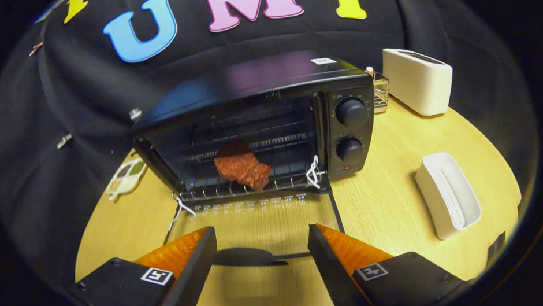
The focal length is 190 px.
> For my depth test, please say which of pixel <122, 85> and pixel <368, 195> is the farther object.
Pixel <122, 85>
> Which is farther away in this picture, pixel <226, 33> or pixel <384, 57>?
Pixel <226, 33>
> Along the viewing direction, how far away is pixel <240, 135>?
~36.7cm
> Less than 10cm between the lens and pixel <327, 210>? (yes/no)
No
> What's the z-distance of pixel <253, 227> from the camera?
~26.6cm
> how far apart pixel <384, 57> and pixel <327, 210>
~53.0cm
